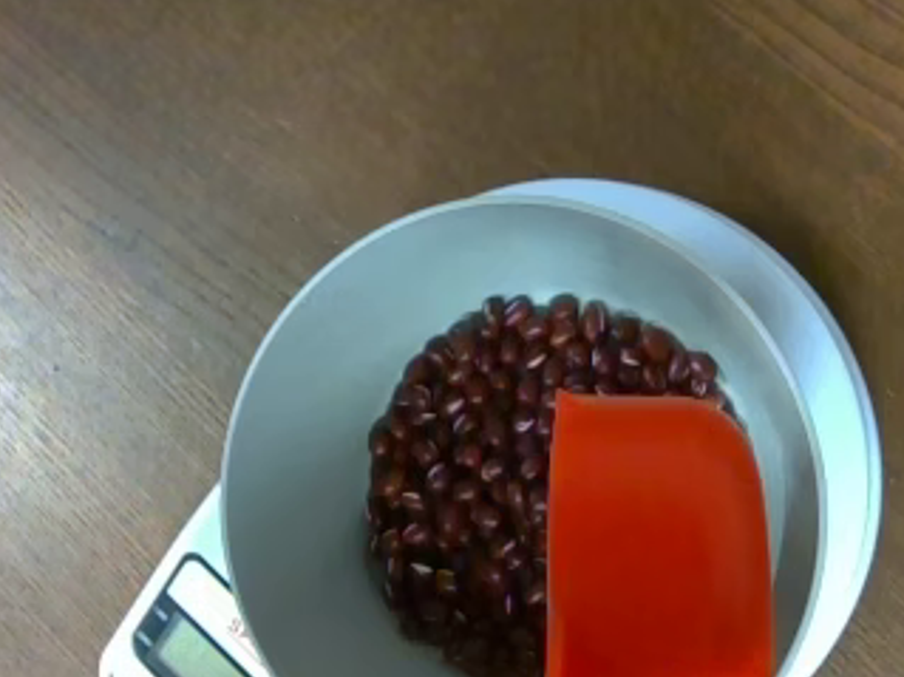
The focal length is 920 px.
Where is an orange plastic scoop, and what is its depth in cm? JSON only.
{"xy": [658, 519], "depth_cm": 10.8}
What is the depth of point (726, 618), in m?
0.106
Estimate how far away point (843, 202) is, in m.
0.243
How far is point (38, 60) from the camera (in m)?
0.297
